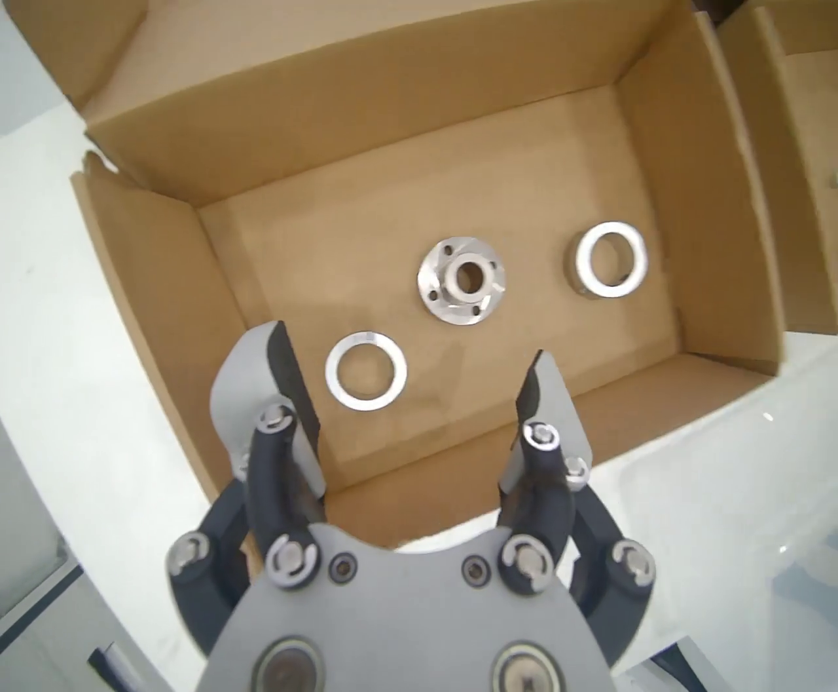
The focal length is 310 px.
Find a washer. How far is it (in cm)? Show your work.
Pixel: (362, 337)
Endpoints: (325, 371), (406, 371)
Size in pixels = 406 - 325 = 81 px
Real size ≈ 5.1 cm
Depth = focal length * real size / size in pixels = 310 * 5.1 / 81 = 19.5 cm
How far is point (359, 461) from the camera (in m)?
0.21
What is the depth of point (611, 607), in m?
0.06
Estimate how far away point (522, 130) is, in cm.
20.3
